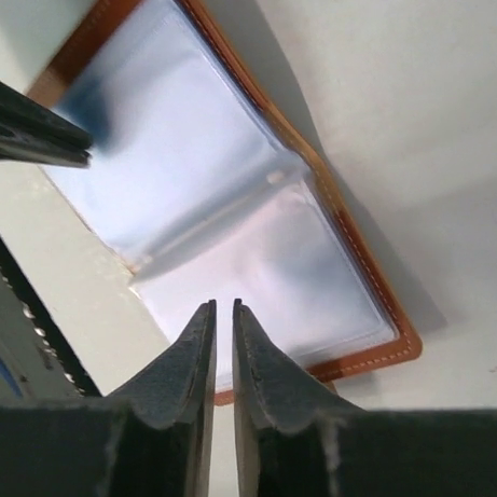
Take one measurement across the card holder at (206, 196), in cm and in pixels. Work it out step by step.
True span ≈ 15.5 cm
Edge pixels: (81, 26), (339, 377)
Span in pixels = √((339 - 81)² + (377 - 26)²) = 436 px
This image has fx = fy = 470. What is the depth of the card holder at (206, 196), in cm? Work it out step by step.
Distance = focal length × true span / span in pixels = 470 × 15.5 / 436 = 16.7 cm
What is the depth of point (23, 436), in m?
0.032
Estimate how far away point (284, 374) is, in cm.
8.9
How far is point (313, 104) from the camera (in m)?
0.147
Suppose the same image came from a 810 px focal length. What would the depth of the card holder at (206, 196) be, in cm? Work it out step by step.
Distance = focal length × true span / span in pixels = 810 × 15.5 / 436 = 28.8 cm
